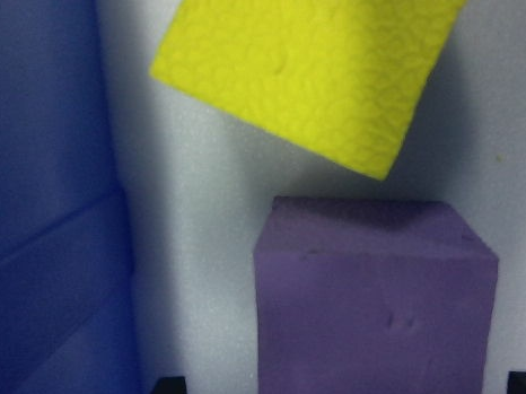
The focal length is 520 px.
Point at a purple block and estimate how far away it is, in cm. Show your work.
Location: (373, 333)
Edge pixels: (259, 328), (487, 338)
Size in the image = √((487 − 259)² + (338 − 328)²) = 228 px
Real size ≈ 5.6 cm
Distance from the camera = focal length × real size / size in the image = 520 × 5.6 / 228 = 12.8 cm
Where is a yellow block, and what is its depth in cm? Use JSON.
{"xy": [322, 42], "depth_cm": 11.6}
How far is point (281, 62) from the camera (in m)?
0.117
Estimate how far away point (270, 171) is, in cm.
17.8
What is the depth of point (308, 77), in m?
0.117
